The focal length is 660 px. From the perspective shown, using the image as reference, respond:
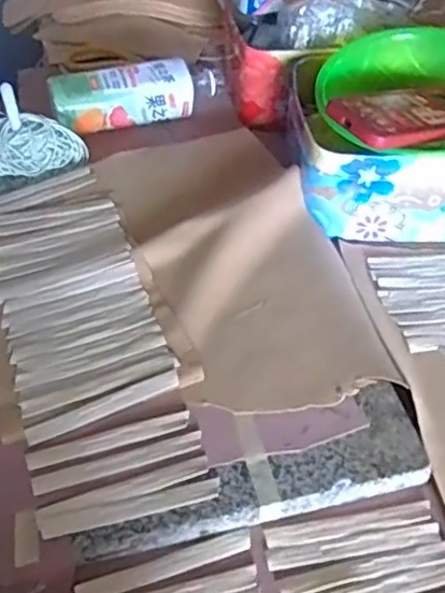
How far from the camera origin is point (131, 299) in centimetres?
54.8

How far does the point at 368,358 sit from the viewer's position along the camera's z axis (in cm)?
51.6

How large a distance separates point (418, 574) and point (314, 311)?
8.20 inches

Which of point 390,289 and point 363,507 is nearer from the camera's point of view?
point 363,507

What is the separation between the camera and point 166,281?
55.6 cm

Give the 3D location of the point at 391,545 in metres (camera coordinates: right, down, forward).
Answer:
(0.111, 0.164, 0.445)

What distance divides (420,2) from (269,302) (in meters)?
0.437

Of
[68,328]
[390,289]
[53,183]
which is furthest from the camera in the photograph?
[53,183]

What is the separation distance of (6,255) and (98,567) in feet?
0.920

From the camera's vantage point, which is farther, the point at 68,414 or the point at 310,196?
the point at 310,196

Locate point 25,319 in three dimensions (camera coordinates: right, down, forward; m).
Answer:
(-0.160, 0.019, 0.532)

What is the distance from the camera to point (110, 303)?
546mm

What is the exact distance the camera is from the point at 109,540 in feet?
1.381

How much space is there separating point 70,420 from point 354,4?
55.2cm

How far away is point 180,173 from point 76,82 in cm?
17.8

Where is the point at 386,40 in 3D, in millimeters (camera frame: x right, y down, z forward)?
(168, -263, 673)

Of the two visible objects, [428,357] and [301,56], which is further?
[301,56]

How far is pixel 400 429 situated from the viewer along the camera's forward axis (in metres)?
0.477

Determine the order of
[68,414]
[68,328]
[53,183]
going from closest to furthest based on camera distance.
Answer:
[68,414] → [68,328] → [53,183]

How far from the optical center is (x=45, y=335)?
20.56 inches

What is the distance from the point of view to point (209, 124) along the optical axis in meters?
0.779

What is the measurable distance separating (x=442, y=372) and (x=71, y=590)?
323 mm

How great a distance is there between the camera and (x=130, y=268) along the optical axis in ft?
1.859
